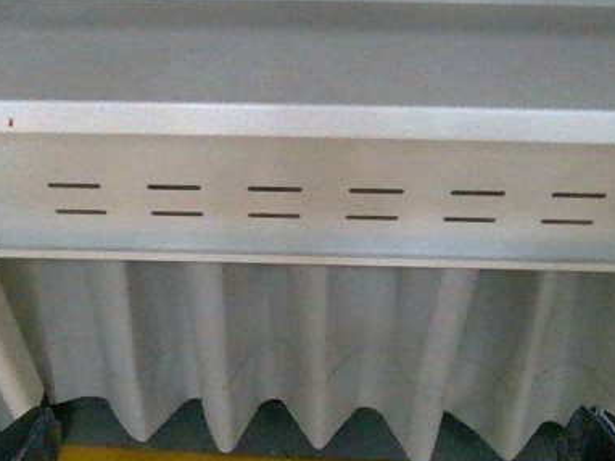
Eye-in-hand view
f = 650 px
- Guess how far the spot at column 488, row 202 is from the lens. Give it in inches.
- Estimated at 23 in.
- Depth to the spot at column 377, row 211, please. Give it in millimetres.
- 588 mm.
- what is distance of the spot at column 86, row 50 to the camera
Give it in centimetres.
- Its depth is about 45 cm.
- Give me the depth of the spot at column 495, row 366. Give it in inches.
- The spot at column 495, row 366 sits about 30 in away.
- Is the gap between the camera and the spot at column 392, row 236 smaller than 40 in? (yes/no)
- Yes.
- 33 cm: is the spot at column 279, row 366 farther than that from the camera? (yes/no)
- Yes.
